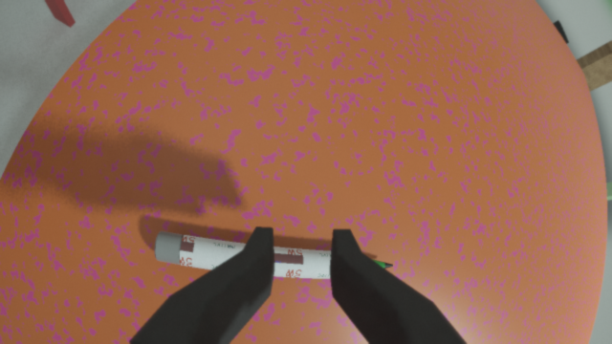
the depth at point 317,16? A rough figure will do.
approximately 20 cm
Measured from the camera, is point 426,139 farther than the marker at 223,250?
yes
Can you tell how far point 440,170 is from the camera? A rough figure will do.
approximately 20 cm
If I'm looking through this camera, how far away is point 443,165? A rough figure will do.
approximately 21 cm
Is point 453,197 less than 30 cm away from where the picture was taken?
yes
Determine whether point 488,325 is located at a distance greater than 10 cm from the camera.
yes
